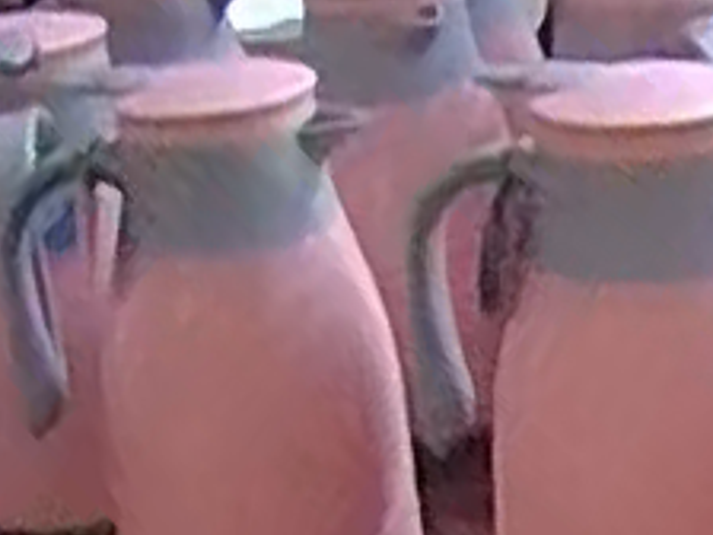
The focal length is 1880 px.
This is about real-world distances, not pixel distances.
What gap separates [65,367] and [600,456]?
26.7cm

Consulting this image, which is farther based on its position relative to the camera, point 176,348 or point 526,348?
point 176,348

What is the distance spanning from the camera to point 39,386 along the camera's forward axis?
89.7cm

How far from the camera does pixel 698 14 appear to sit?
36.95 inches

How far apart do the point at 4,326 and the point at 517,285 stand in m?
0.27

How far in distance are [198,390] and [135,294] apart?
0.172 ft

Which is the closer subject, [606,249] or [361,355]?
[606,249]

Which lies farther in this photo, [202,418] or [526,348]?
[202,418]

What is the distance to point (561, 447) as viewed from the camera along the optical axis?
744mm

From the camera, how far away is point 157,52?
1053mm

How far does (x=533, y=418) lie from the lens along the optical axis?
0.75m

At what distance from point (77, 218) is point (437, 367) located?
0.18 meters

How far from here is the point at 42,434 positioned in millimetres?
897

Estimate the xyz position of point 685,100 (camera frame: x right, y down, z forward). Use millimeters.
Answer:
(121, -61, 698)

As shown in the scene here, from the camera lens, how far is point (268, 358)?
0.82 meters

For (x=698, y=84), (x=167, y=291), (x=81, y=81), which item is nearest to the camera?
(x=698, y=84)

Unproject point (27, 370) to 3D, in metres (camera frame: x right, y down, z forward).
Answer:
(-0.157, 0.049, 0.891)

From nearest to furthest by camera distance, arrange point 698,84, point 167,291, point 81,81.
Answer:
point 698,84, point 167,291, point 81,81

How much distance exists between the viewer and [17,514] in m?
0.93

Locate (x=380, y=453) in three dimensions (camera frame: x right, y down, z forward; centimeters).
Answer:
(1.1, 8.4, 85.0)

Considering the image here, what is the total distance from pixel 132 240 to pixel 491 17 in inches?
13.45

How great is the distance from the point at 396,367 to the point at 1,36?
25.6cm

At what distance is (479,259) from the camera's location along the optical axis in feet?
2.50
